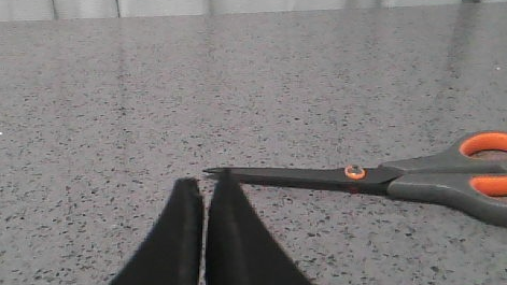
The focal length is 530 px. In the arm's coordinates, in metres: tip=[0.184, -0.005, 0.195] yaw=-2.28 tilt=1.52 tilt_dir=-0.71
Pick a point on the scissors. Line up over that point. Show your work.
Scissors: pixel (467, 181)
Going straight down, the gripper lands: below the picture
Error right in the picture ≈ 0.134 m
Error up in the picture ≈ 0.129 m
Picture right, in the arm's axes = (cos(yaw), sin(yaw)) = (cos(-2.28), sin(-2.28)) = (-0.651, -0.759)
Picture up, in the arm's axes = (-sin(yaw), cos(yaw)) = (0.759, -0.651)
Move = error right × picture right + error up × picture up = 0.134 × (-0.651, -0.759) + 0.129 × (0.759, -0.651) = (0.011, -0.186) m
Target = tip + move = (0.184, -0.005) + (0.011, -0.186) = (0.195, -0.191) m
Distance to move = √(0.011² + (-0.186)²) = 0.186 m
Already lined up (within 0.02 m)? 0.186 ≥ 0.02, so no
